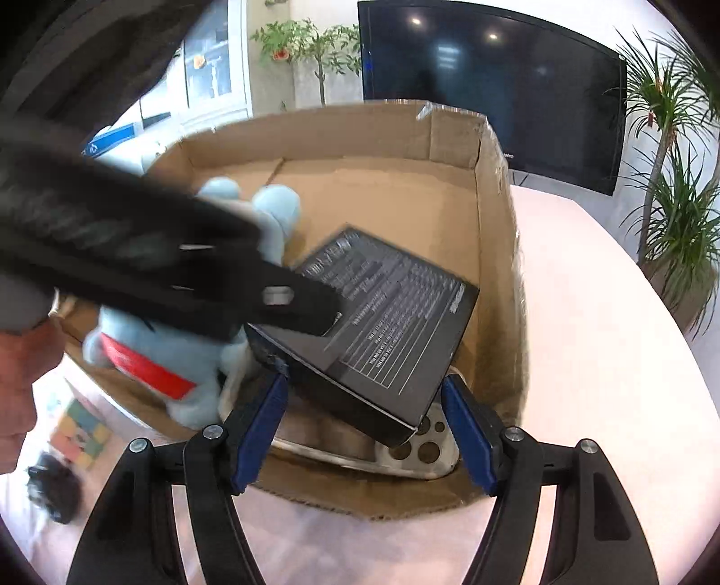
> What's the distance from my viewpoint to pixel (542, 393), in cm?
~19 centimeters
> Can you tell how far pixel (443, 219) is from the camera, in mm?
~228 millimeters
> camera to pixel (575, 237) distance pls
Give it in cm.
~42 centimeters
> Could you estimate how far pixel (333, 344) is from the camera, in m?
~0.11 meters
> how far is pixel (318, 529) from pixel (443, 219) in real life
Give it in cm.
~26 centimeters
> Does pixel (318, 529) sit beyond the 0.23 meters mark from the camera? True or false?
False
